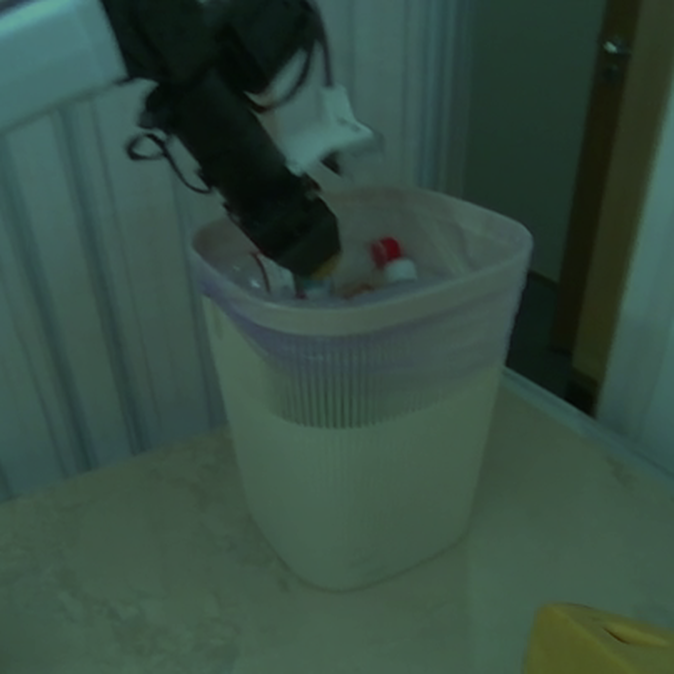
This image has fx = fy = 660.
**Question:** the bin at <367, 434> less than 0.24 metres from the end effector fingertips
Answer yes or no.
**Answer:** No.

